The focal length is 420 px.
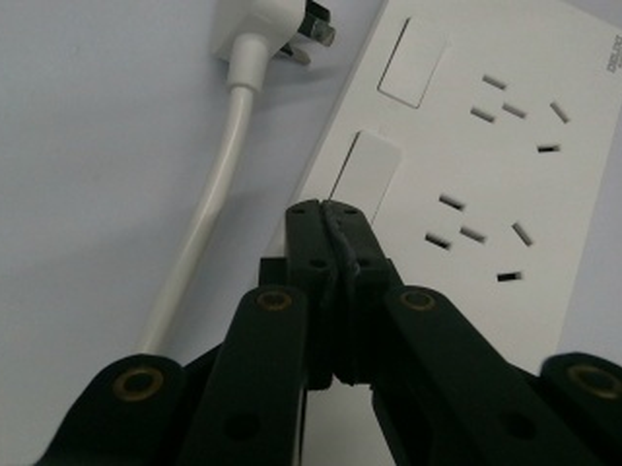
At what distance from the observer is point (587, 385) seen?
5.9 centimetres

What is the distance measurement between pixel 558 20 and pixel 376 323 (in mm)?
132

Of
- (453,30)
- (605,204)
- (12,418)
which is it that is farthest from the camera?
(605,204)

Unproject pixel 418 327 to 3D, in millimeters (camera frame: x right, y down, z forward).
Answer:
(17, 15, 68)

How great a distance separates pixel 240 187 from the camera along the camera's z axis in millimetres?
140

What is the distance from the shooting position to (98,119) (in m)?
0.136

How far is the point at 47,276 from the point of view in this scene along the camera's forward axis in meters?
0.124

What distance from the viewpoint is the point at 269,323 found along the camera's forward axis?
6.6 centimetres

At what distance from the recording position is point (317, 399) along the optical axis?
0.101 metres

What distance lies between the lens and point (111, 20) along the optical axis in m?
0.143

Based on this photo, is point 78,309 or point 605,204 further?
point 605,204

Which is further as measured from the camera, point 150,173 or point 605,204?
point 605,204

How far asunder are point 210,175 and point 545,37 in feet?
0.391

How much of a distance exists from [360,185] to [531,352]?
0.067 metres

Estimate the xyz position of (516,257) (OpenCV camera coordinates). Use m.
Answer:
(0.059, 0.007, 0.125)

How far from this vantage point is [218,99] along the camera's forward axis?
145 millimetres

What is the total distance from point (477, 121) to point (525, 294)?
54 mm

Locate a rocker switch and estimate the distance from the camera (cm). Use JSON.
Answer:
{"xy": [370, 173], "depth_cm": 12.1}
